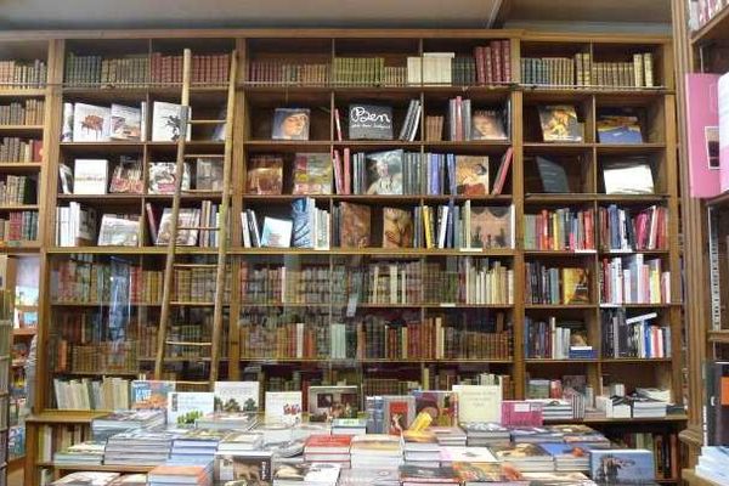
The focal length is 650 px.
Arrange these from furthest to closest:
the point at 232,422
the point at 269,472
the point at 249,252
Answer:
the point at 249,252, the point at 232,422, the point at 269,472

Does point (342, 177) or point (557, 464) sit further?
point (342, 177)

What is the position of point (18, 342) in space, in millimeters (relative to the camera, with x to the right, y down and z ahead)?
(-2864, 821, 5352)

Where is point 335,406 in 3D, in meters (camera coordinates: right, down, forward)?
(-0.15, 0.84, 3.30)

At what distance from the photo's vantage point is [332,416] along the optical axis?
324cm

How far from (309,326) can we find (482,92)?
7.01 feet

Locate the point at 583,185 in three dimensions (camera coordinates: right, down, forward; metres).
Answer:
(1.69, -0.45, 4.98)

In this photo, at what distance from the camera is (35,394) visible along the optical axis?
459 centimetres

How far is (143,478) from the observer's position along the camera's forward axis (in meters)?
2.37

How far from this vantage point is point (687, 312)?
2154 millimetres

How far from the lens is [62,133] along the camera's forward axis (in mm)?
4801

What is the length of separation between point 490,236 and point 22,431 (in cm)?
396

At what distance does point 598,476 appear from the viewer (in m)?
2.40

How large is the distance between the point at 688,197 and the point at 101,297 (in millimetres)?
4001

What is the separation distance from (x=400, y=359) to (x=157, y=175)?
2.28 metres

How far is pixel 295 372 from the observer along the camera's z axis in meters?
4.55

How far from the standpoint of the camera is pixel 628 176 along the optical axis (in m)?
4.87

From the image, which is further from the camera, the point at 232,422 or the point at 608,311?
the point at 608,311

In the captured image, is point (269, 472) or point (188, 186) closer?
point (269, 472)

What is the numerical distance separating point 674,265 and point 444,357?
1.80 meters

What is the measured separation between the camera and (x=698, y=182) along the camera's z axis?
2000 mm

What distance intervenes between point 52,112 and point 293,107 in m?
1.77

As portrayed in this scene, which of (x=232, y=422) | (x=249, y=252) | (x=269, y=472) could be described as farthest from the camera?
(x=249, y=252)
